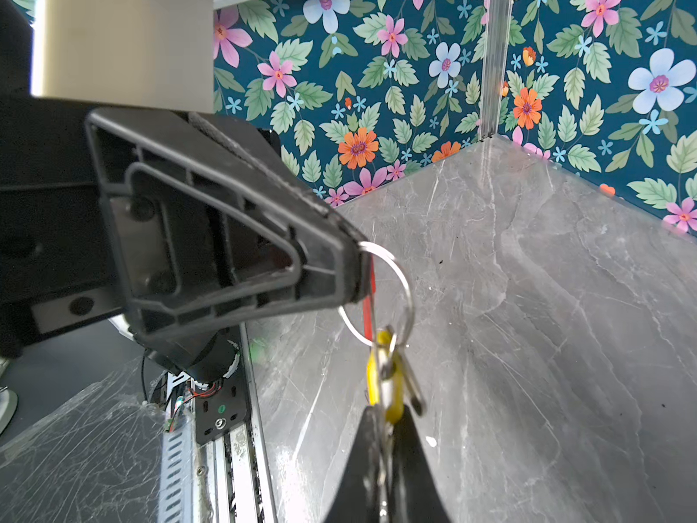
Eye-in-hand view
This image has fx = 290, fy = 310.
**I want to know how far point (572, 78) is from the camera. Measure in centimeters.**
52.3cm

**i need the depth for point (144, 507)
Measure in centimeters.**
39.3cm

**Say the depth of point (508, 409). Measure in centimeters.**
34.4cm

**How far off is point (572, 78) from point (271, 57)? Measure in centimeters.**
58.4cm

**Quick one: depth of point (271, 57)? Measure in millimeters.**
552mm

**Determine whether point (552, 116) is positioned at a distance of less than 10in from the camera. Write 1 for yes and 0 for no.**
0

